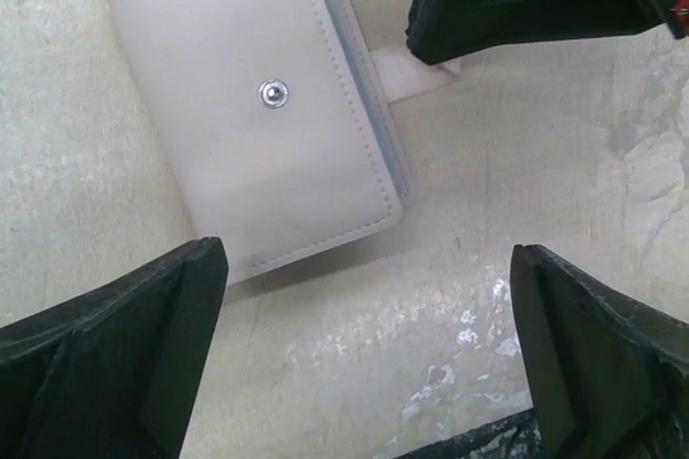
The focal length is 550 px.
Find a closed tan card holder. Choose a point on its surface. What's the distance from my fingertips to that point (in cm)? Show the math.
Where the fingertips would meet: pixel (365, 256), depth: about 14.8 cm
Closed tan card holder: pixel (253, 98), depth: about 17.2 cm
Ahead = object depth - fingertip depth = 17.2 - 14.8 = 2.4 cm
Right of the fingertips: about -3.7 cm
Down from the fingertips: about -4.6 cm
Distance = sqrt(ahead^2 + right^2 + down^2) = sqrt(2.4^2 + (-3.7)^2 + (-4.6)^2) = 6.4 cm
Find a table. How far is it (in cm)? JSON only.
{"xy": [674, 150], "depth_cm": 25.5}
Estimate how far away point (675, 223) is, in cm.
25.5
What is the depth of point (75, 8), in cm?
18.8
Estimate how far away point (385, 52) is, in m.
0.218
